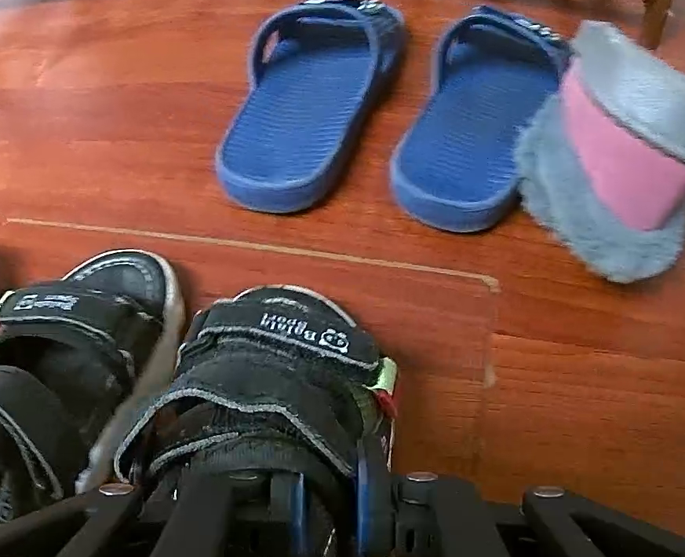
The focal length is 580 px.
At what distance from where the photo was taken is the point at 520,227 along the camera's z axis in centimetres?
29.7

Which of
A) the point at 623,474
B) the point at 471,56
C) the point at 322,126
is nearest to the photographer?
the point at 623,474

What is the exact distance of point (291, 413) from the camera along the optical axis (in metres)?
0.123

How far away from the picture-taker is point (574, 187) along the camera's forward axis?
235 mm

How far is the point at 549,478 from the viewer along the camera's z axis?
22.4 cm

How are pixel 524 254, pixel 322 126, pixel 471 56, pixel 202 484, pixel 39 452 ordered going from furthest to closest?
pixel 471 56, pixel 322 126, pixel 524 254, pixel 39 452, pixel 202 484

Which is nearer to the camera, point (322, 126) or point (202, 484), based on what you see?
point (202, 484)

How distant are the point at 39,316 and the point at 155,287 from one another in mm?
60

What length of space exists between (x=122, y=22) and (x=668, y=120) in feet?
1.426

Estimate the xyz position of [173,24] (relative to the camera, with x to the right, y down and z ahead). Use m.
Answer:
(-0.137, -0.208, 0.433)

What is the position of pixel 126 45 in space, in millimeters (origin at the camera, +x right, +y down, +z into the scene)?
(-172, -188, 422)

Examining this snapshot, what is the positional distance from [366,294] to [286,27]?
7.30 inches

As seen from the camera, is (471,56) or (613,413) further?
(471,56)

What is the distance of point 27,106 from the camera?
0.391m

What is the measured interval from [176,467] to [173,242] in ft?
0.665

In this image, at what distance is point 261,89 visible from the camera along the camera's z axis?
1.122 ft

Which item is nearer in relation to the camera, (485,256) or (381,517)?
(381,517)

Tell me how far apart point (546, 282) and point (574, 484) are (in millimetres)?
101

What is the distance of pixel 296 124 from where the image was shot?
1.053 ft

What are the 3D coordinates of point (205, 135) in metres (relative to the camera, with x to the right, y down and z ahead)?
(-0.085, -0.089, 0.350)

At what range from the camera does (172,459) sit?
119mm

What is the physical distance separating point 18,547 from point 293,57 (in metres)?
0.346

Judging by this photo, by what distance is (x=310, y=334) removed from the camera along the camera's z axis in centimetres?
18.1
